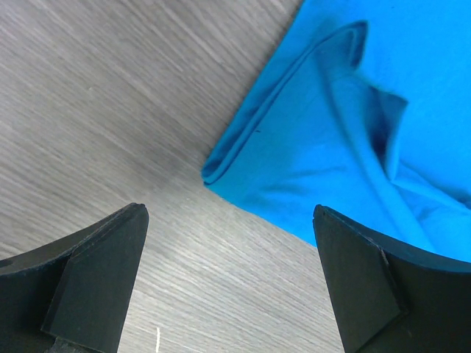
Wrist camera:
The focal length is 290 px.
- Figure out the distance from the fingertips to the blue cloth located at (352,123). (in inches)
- Around 3.6 inches, I'd say.
